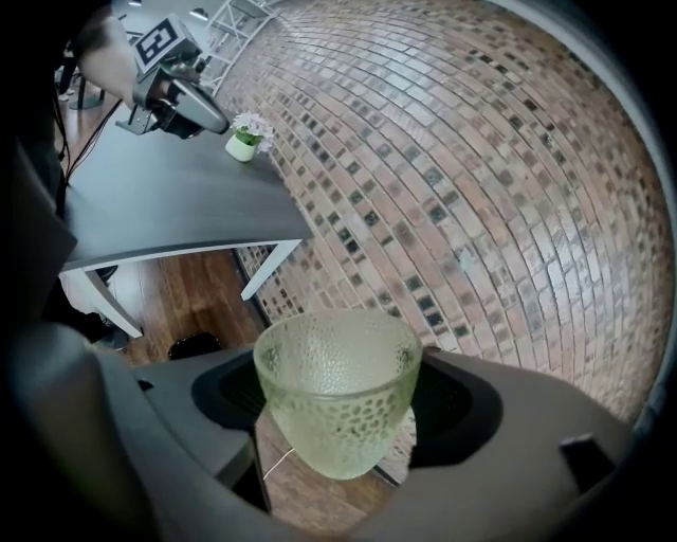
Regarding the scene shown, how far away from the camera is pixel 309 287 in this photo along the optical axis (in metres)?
0.743

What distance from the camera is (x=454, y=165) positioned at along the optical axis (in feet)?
1.207

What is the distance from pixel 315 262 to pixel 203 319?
2.665ft

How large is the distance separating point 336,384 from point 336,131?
2.518ft

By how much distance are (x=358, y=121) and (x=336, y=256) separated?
54.4 cm

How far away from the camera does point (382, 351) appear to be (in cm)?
10.8

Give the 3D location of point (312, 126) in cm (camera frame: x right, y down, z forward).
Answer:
(-12.0, -63.6, 58.2)

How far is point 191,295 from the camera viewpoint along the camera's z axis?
0.789 metres

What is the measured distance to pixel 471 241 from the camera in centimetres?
38.8

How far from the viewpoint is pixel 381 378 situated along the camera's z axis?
4.24 inches

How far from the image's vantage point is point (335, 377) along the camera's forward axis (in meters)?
0.116

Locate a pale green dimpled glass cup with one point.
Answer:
[340,394]

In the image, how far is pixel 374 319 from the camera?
110 millimetres

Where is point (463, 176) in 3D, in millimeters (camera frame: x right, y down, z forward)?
(368, -266, 361)

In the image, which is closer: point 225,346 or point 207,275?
point 225,346

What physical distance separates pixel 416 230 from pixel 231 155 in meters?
0.803

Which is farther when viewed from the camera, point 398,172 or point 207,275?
point 207,275
